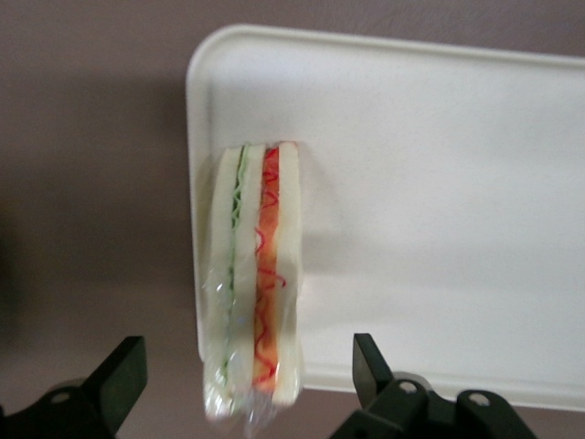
1. Pixel (178, 256) is less than 60 cm from camera, true?
yes
2. Pixel (43, 46) is how far from the camera in centimetres?
around 20.4 cm
3. Of pixel (133, 16) and pixel (479, 311), which sits deeper in the scene?
pixel (479, 311)
